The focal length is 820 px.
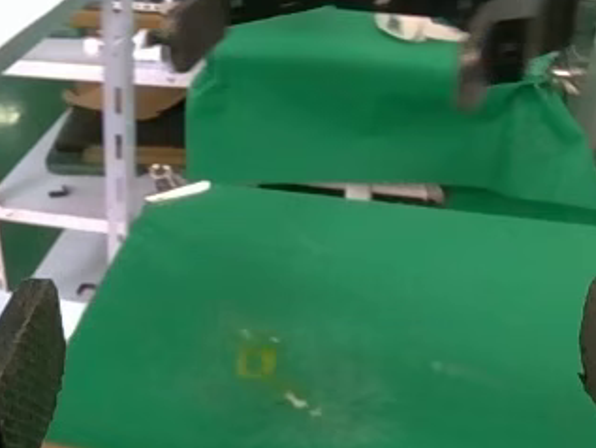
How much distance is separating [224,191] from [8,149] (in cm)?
193.7

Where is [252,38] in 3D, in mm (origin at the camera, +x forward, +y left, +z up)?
(1412, 79, 317)

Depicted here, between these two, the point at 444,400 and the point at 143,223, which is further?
the point at 143,223

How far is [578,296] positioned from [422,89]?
65.4 cm

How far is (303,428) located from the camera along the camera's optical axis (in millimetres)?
631

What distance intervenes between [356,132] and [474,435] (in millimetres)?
850

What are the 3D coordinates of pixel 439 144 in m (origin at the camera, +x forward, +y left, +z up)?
(1.428, -0.241, 0.137)

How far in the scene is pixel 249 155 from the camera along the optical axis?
1.454 metres

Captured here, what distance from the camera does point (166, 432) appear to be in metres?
0.618

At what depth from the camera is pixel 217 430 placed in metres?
0.624

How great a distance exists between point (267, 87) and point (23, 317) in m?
1.280

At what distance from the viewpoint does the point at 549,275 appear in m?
0.829

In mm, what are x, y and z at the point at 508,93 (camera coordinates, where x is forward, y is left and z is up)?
(1395, -351, 218)

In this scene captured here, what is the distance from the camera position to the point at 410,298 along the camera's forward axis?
781mm

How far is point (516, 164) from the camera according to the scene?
1.418 m

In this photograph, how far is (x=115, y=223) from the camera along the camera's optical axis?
87.7 cm

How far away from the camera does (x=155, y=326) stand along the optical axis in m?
0.722

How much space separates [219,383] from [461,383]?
20.3 cm

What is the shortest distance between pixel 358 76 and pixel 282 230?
22.83 inches

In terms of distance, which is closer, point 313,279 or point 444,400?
point 444,400
